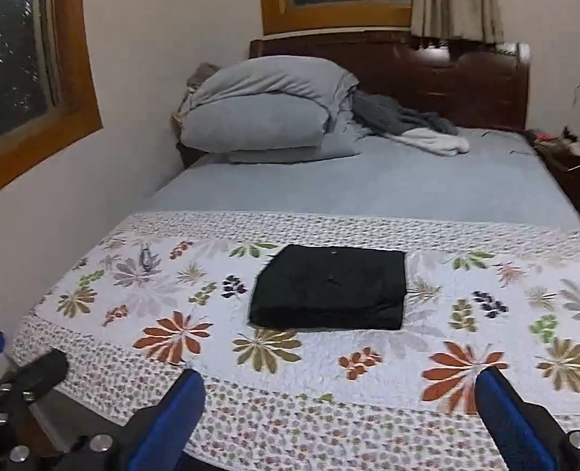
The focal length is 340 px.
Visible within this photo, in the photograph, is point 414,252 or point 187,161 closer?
point 414,252

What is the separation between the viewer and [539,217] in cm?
90.5

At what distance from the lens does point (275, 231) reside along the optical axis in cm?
104.4

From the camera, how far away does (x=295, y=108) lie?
1369 millimetres

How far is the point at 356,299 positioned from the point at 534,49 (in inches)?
83.18

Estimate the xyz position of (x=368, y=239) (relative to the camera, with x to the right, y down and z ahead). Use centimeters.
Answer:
(22.3, 0.9, 93.9)

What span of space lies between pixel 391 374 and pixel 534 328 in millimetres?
326

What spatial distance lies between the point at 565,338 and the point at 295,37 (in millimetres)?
2217

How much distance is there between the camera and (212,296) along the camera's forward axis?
815mm

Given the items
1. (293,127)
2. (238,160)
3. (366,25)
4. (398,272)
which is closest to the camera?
(398,272)

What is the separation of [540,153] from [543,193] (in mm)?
760

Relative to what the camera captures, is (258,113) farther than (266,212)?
Yes

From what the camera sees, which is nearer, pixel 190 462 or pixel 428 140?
pixel 190 462

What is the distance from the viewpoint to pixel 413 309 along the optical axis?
672 mm

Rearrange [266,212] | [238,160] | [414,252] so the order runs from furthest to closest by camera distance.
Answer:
[238,160] > [266,212] > [414,252]

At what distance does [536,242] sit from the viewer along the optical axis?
781 millimetres

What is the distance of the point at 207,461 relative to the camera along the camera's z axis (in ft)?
1.509

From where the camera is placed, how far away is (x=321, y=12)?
188.6cm

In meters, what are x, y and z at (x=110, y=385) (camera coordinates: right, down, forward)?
(-0.395, 0.300, 0.592)

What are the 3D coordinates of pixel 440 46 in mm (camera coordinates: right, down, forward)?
(865, -1202, 1690)

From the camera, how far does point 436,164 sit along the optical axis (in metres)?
1.313

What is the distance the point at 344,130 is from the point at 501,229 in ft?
2.828

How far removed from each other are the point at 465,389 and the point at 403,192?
0.798m
